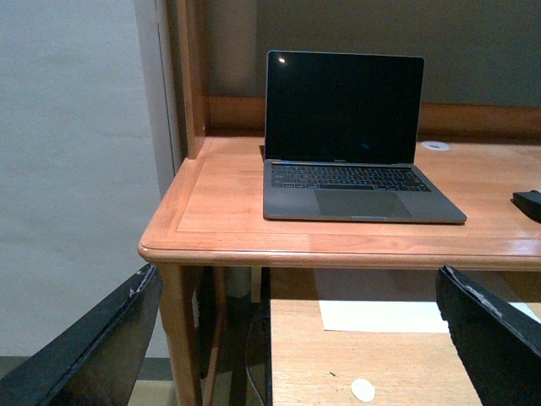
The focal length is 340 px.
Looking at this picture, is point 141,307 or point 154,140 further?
point 154,140

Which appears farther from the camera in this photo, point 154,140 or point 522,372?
point 154,140

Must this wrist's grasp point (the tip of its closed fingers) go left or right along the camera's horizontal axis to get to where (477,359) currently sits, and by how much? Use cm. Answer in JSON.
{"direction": "right", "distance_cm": 4.3}

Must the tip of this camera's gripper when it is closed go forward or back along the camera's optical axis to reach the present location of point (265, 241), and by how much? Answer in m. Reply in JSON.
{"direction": "forward", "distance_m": 0.299}

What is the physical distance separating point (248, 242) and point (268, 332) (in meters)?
0.10

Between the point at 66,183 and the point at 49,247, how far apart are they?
16.9 cm

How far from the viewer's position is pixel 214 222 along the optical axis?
43.7 cm

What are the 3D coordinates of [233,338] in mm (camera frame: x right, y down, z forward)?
(-109, 393, 1011)

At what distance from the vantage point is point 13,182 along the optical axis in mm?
656

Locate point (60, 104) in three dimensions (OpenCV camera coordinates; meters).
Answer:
(-0.370, -0.183, 0.591)

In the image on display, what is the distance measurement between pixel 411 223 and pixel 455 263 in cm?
7.7

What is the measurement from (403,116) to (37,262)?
2.717 ft

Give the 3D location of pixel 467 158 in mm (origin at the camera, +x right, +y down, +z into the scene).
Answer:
(393, -98, 665)

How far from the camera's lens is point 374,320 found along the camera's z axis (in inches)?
15.36

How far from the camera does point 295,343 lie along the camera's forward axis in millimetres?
360

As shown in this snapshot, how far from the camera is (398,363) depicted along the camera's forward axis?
0.34 metres

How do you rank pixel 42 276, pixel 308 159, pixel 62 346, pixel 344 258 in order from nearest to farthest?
1. pixel 62 346
2. pixel 344 258
3. pixel 308 159
4. pixel 42 276

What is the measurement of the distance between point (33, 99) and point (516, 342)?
72.7 cm

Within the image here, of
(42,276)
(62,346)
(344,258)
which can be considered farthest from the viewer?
(42,276)

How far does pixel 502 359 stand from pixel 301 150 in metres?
0.56

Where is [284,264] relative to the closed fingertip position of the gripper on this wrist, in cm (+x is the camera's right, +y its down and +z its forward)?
(0.7, 4.2, 27.8)

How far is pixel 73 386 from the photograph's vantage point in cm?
6.3

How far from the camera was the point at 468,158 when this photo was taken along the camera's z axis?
0.67 meters

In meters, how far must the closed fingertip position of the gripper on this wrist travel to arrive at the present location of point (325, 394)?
0.26

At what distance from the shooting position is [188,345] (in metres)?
0.50

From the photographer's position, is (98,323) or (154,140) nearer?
(98,323)

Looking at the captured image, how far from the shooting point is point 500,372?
7.6 cm
